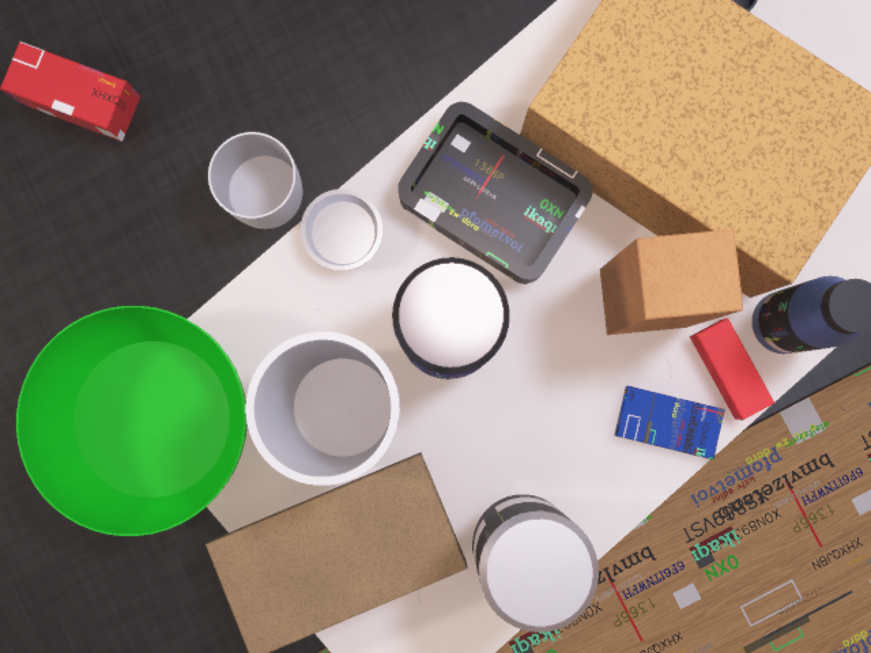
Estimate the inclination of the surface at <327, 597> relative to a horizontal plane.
About 0°.

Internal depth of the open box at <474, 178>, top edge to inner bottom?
About 0.020 metres.

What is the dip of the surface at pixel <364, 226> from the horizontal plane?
About 0°.

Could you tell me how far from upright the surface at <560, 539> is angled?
About 90°.

